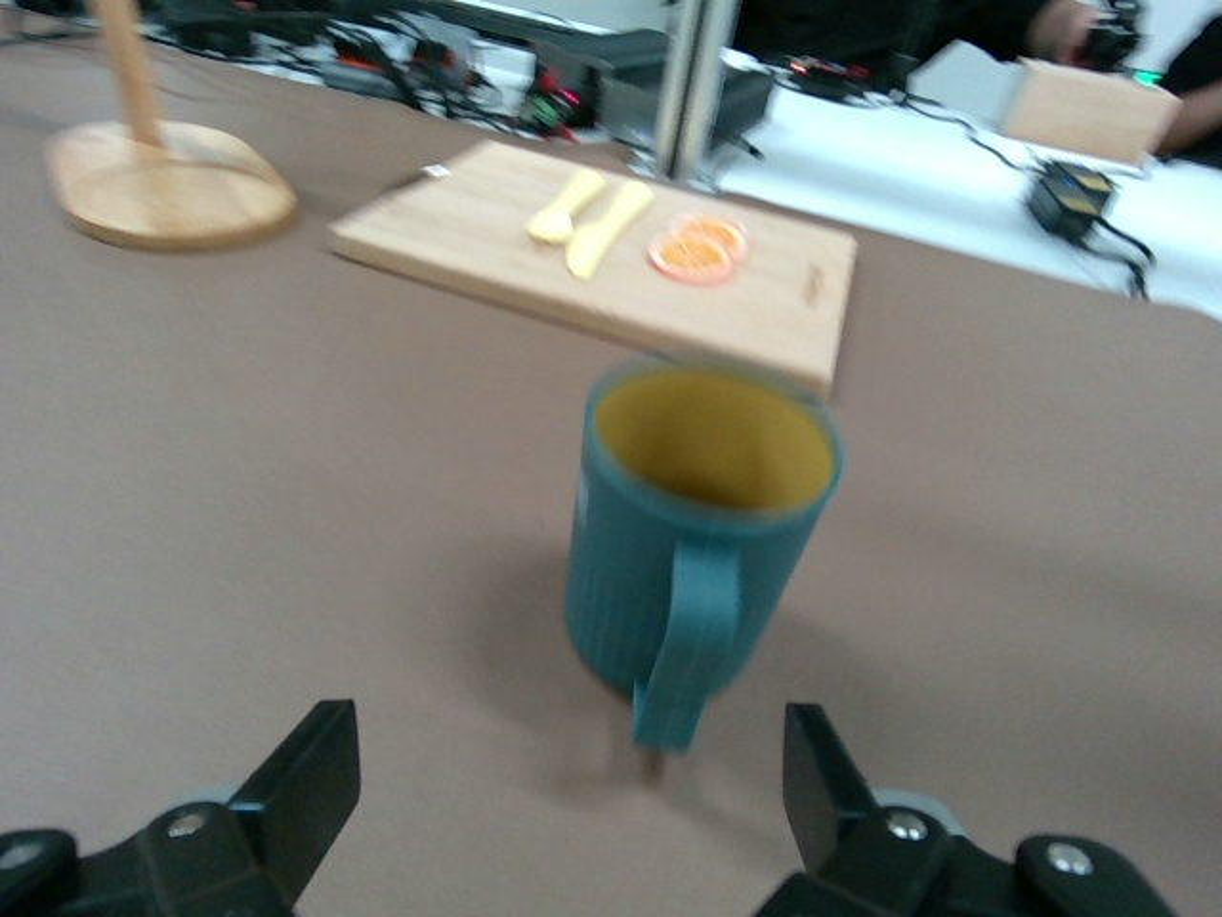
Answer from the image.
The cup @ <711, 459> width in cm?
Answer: The cup @ <711, 459>: about 7.0 cm.
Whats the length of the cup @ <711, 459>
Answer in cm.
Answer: It's about 11.7 cm long.
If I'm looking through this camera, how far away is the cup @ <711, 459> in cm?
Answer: Maybe 26.2 cm.
